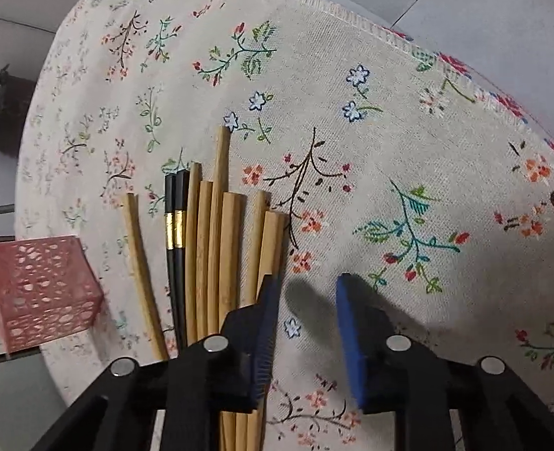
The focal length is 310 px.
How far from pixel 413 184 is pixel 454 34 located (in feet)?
1.145

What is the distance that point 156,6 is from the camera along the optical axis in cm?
18.3

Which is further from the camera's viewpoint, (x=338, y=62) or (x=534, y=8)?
(x=534, y=8)

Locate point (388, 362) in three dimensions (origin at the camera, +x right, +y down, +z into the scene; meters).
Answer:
(0.028, 0.036, 0.072)

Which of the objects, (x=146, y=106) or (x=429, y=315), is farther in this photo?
(x=146, y=106)

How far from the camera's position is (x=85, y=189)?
239 millimetres

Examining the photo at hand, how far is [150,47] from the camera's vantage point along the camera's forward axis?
0.183m

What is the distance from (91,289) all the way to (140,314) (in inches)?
2.93

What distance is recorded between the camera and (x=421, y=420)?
0.167ft

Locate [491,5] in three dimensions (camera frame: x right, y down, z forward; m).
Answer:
(0.279, -0.293, 0.259)

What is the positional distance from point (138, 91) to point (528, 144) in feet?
0.747

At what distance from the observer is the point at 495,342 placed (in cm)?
9.0

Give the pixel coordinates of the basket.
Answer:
(38, 292)

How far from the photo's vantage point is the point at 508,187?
0.085 meters

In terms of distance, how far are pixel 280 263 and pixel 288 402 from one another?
76 millimetres

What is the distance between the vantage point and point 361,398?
0.218 ft

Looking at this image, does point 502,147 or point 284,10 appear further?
point 284,10

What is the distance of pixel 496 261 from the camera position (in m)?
0.089
